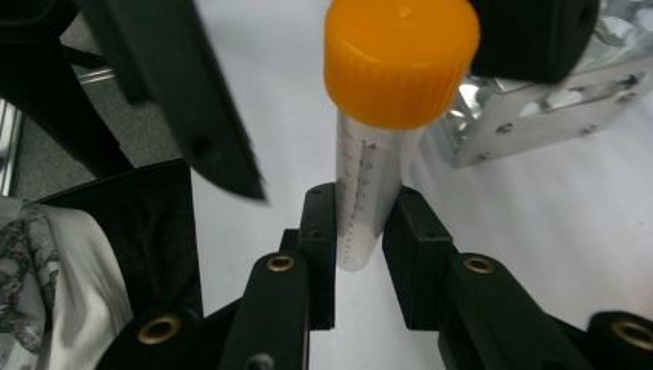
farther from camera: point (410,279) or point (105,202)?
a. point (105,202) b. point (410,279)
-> a
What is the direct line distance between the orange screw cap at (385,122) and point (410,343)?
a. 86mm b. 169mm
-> b
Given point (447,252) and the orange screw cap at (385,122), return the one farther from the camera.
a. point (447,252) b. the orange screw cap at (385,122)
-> a
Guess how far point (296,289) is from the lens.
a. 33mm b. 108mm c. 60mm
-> c
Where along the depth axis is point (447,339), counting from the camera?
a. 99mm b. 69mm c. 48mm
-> b
